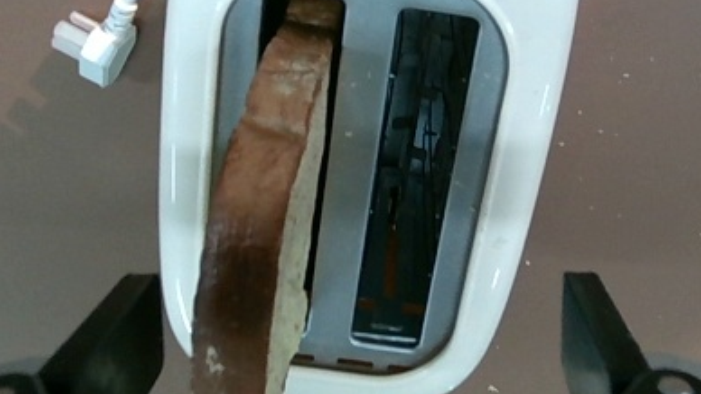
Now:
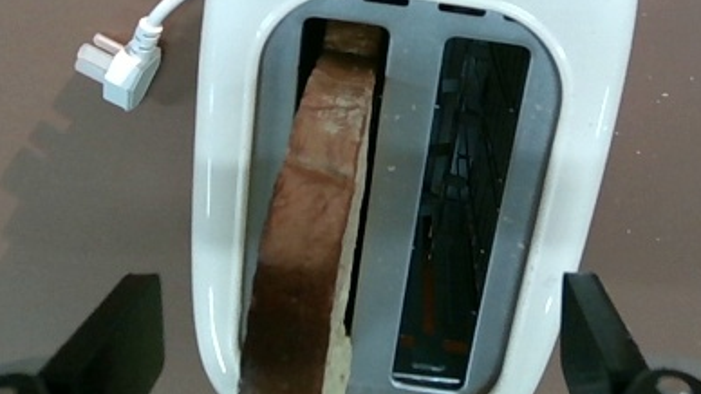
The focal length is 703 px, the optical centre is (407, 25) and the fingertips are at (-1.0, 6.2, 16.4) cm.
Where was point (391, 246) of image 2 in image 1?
[348, 209]
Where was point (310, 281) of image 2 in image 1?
[259, 226]
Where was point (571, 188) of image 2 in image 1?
[519, 155]
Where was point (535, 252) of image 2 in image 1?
[484, 214]
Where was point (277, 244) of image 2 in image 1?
[229, 193]
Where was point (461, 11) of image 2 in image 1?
out of view
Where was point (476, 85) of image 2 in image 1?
[440, 63]
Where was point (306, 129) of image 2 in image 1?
[261, 90]
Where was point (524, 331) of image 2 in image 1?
[476, 292]
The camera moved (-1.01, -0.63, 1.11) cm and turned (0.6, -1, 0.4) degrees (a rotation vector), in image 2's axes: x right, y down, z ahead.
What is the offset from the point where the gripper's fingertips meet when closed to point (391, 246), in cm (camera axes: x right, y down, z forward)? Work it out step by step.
Same point in image 1: (348, 209)
Lens distortion: small
Without the rotation = (348, 209) rotated by (-0.6, 1, -0.4) degrees = (362, 217)
Disparity in x = 362 − 391 = -29 px
Pixels from centre = 362 − 407 = -45 px
Depth = (focal length × move right − pixels from centre × move ahead) / disparity = (703 × (-1.01) − (-45) × 1.11) / (-29) = (-710.03 − (-49.95)) / (-29) = -660.08 / (-29) = 22.8 cm
Right of the camera = (x − centre x) × depth / focal length = (391 − 407) × 22.8 / 703 = -0.5 cm
Down from the camera = (y − centre y) × depth / focal length = (246 − 25) × 22.8 / 703 = 7.2 cm
Offset = (right, down, depth) − fingertips = (-0.5, 7.2, 22.8) − (-1.0, 6.2, 16.4) = (0.5, 1.0, 6.4) cm
Is that point where the fingertips would close? no
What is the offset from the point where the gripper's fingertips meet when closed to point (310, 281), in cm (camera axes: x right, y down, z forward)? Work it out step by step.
Same point in image 1: (259, 226)
Lens distortion: small
Without the rotation = (259, 226) rotated by (-0.6, 1, -0.4) degrees = (273, 234)
Disparity in y = 234 − 281 = -47 px
Pixels from centre = 234 − 25 = 209 px
Depth = (focal length × move down − pixels from centre × move ahead) / disparity = (703 × (-0.63) − 209 × 1.11) / (-47) = (-442.89 − 231.99) / (-47) = -674.88 / (-47) = 14.4 cm
Right of the camera = (x − centre x) × depth / focal length = (310 − 407) × 14.4 / 703 = -2.0 cm
Down from the camera = (y − centre y) × depth / focal length = (281 − 25) × 14.4 / 703 = 5.2 cm
Offset = (right, down, depth) − fingertips = (-2.0, 5.2, 14.4) − (-1.0, 6.2, 16.4) = (-1.0, -1.0, -2.0) cm
Is that point where the fingertips would close? maybe
